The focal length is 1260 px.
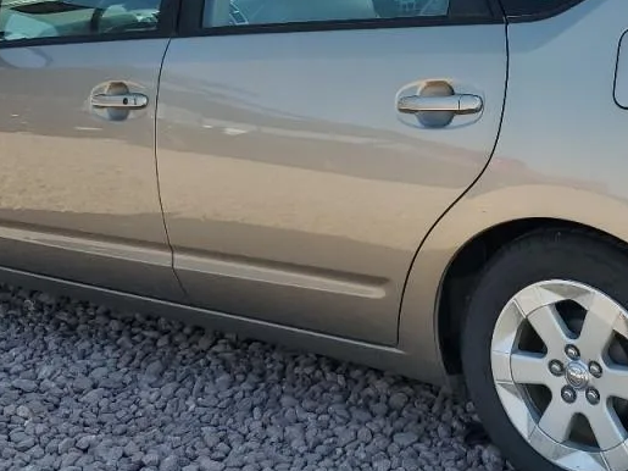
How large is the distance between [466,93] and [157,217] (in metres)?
1.23

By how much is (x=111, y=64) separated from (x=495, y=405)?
5.31 ft

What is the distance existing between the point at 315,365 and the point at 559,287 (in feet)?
4.82

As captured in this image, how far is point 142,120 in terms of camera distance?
386 centimetres

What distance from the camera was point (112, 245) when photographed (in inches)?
163

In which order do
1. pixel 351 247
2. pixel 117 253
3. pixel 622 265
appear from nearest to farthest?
1. pixel 622 265
2. pixel 351 247
3. pixel 117 253

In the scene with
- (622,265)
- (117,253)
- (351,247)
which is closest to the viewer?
(622,265)

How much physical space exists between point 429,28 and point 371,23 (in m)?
0.20

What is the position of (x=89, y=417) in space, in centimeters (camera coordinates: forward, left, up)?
(409, 69, -57)

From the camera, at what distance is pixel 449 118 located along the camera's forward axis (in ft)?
10.2

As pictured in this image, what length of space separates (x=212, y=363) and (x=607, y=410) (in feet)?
5.72

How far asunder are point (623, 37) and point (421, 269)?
83cm

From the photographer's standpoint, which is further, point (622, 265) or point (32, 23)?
point (32, 23)

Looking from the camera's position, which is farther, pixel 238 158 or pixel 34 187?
pixel 34 187

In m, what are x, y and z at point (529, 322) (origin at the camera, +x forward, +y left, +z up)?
(3.11, -0.54, -0.22)

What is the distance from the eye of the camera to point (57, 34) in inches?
167

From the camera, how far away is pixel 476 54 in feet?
10.1

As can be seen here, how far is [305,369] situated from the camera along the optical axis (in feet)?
14.1

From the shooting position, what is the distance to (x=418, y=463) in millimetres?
3617

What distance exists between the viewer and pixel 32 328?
4.89m

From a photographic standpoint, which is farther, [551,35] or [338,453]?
[338,453]

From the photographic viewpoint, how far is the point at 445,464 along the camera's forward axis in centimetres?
359

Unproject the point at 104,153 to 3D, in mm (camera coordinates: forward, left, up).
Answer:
(4008, 644, 257)
